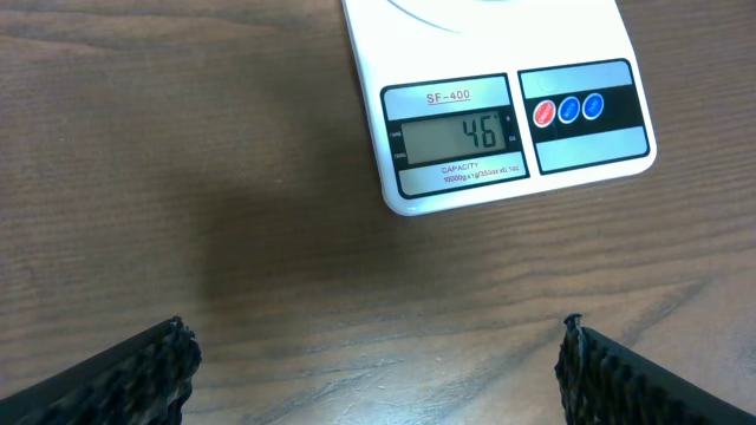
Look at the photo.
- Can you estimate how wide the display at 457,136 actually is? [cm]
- Approximately 2.0 cm.
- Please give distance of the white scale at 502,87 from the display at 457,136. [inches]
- roughly 1.4 in
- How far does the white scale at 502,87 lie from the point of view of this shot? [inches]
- I'd say 7.7 in.
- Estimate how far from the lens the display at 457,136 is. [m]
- Estimated at 0.188 m.
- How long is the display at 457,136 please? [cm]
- 5.1 cm end to end.
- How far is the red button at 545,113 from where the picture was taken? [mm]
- Around 197 mm.
